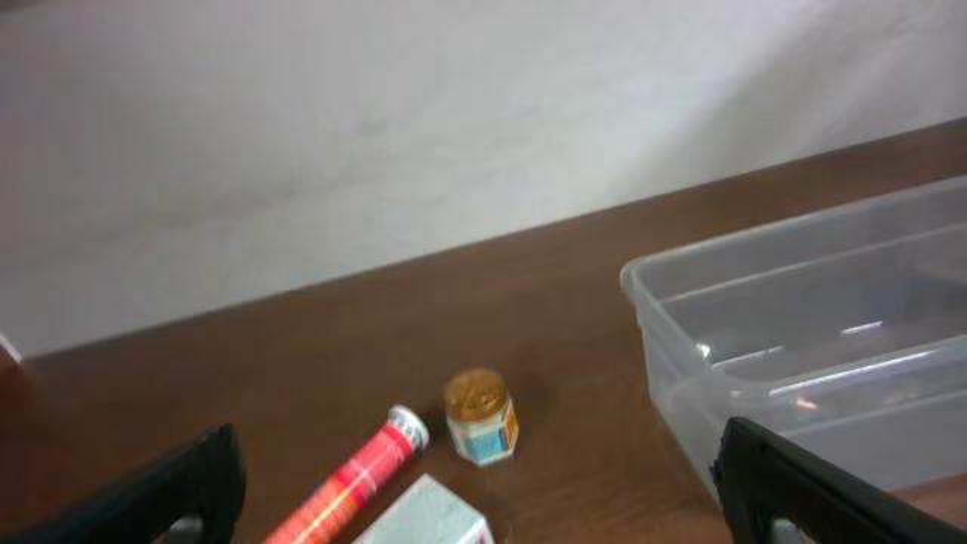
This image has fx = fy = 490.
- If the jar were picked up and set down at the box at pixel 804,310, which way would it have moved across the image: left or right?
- right
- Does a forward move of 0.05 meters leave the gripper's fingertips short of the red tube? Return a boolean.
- true
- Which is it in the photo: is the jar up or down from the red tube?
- up
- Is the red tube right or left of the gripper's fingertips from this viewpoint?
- left
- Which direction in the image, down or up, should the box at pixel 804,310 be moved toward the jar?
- down
